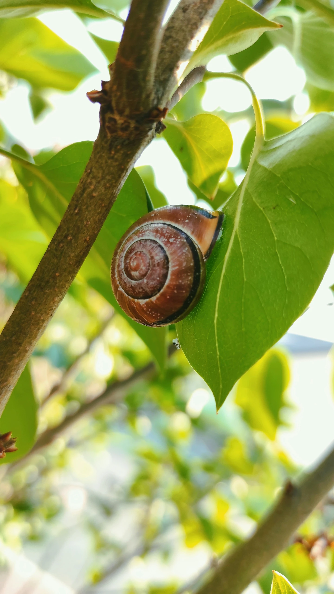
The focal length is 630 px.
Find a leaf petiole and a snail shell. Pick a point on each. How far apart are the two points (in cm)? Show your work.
Leaf petiole: pixel (254, 103), depth ≈ 10.0 cm
Snail shell: pixel (163, 263), depth ≈ 11.1 cm
Offset in the image plane ≈ 2.9 cm
Depth offset = 11.1 − 10.0 = 1.1 cm
Distance = √(offset in the image plane² + depth offset²) = √(2.9² + 1.1²) = 3.1 cm
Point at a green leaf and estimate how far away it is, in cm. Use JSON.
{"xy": [118, 221], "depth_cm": 11.2}
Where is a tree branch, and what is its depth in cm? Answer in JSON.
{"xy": [98, 402], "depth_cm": 19.4}
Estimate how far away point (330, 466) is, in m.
0.136
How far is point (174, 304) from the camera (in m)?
0.102
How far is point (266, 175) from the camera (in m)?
0.089
